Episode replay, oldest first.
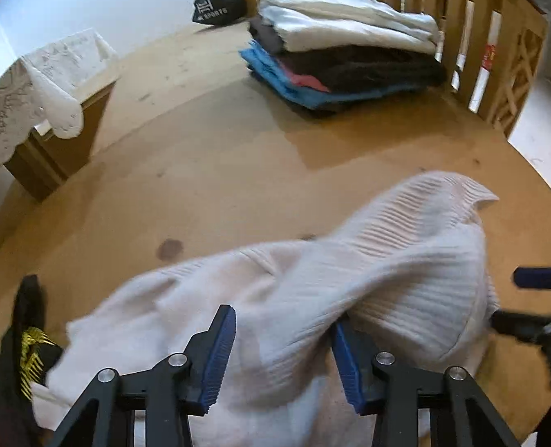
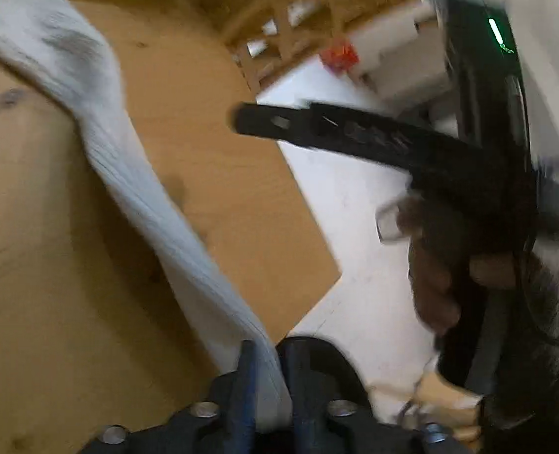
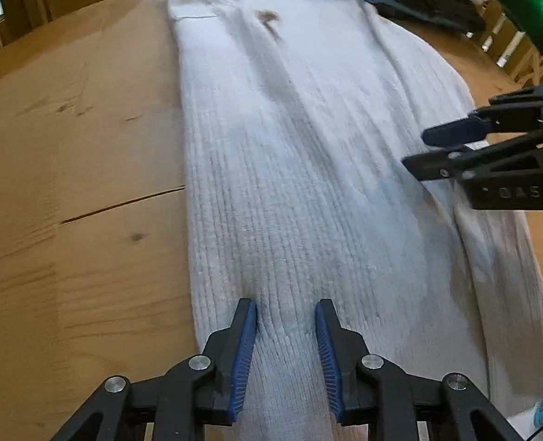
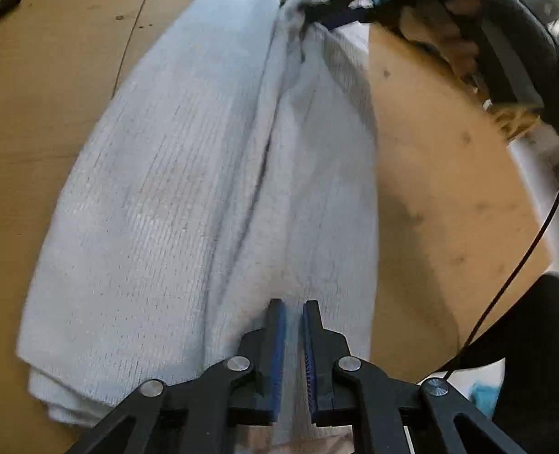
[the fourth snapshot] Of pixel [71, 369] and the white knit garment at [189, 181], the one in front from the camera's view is pixel [71, 369].
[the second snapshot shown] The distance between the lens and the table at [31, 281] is 12.6 cm.
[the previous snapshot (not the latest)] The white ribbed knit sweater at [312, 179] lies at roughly 15.0 cm from the camera.
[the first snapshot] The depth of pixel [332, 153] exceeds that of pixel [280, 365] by 17.0 cm.
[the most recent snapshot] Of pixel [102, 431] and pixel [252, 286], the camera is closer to pixel [102, 431].
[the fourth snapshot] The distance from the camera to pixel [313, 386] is 7.3 cm.
